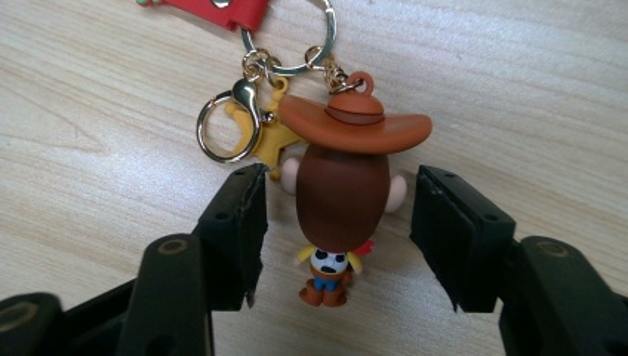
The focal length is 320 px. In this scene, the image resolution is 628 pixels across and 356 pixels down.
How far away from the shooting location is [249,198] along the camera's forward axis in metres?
0.077

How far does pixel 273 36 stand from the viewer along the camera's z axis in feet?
0.342

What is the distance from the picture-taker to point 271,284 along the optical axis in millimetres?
116

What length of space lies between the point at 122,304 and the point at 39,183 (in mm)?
86

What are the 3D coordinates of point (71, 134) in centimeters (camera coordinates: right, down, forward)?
(-8.5, -1.5, 11.3)

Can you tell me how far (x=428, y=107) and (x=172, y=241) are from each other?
0.278 ft

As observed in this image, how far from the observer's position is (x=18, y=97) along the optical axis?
0.368ft

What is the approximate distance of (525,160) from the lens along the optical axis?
0.345ft

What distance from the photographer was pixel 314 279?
0.349 feet

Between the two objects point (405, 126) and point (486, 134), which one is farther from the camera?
point (486, 134)

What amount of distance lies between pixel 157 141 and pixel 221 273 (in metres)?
0.064

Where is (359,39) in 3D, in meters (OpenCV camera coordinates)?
(0.015, -0.044, 0.103)

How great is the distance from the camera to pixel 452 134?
4.15 inches

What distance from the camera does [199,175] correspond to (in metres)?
0.112

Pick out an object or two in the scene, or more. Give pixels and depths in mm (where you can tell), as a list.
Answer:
- red strap (221, 6)
- cowboy figure keychain (342, 200): 77 mm

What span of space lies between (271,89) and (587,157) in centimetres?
10.5
